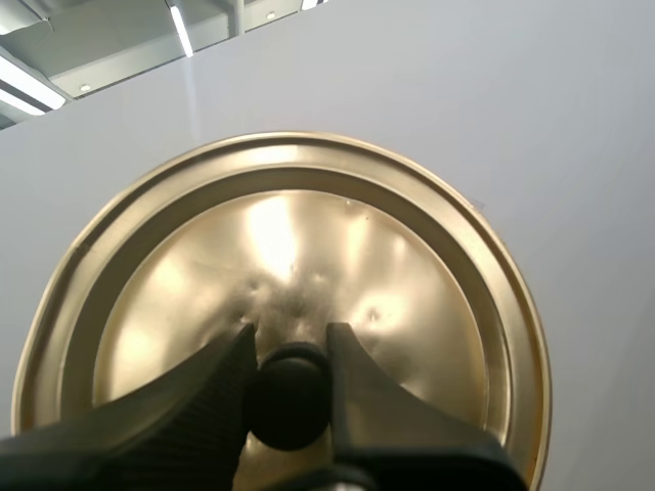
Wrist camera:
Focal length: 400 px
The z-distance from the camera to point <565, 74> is 0.325 m.
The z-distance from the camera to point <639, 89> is 0.325 m.
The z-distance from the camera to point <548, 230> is 0.298 m.
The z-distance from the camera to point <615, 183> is 0.308 m.
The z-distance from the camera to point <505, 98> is 0.319 m.
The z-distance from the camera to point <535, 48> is 0.329 m.
